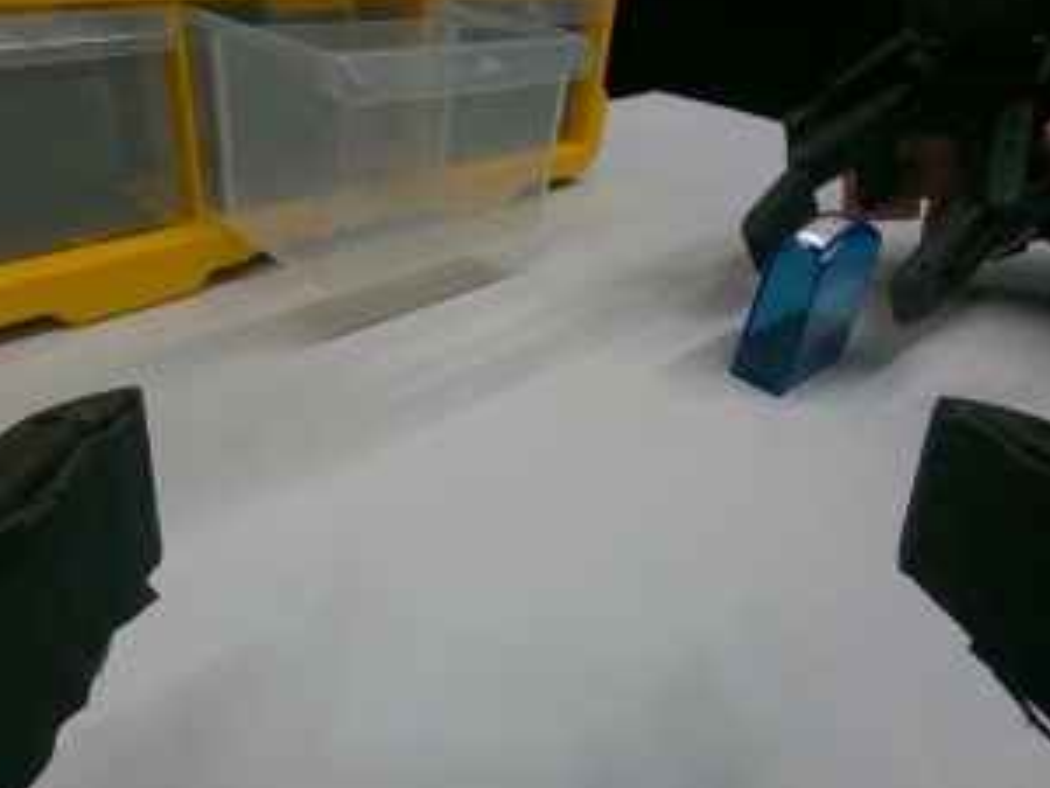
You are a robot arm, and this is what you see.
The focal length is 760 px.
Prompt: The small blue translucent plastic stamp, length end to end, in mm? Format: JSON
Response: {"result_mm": 65}

